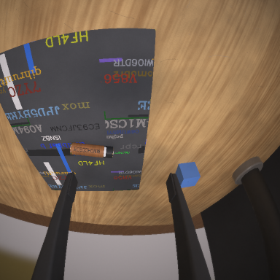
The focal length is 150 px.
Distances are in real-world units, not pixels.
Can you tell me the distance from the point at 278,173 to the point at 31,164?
690 mm

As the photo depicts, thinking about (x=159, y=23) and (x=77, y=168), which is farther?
(x=77, y=168)

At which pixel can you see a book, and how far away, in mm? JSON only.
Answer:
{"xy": [80, 103], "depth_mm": 134}

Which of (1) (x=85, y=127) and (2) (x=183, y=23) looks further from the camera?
(1) (x=85, y=127)

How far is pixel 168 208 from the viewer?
40.1cm

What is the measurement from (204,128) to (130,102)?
118mm

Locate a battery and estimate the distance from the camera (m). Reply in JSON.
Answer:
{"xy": [91, 150], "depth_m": 0.163}

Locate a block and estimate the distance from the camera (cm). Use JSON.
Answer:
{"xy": [187, 174], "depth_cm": 23.3}

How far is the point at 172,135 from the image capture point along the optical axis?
20.1cm

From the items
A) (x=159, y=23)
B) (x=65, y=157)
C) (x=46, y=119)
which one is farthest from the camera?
(x=65, y=157)

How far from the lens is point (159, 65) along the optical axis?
0.134 m

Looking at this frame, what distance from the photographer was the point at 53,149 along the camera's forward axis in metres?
0.170

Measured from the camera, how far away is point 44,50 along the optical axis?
0.092m

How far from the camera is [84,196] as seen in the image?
0.296 meters

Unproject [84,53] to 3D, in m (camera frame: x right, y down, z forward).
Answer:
(-0.044, -0.071, 0.103)

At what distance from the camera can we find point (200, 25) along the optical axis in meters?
0.108

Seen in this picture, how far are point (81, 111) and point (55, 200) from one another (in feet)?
0.916

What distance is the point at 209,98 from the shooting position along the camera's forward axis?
0.167m

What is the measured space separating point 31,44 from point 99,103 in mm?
87

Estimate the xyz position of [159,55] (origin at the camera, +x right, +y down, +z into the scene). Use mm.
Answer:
(20, -80, 127)
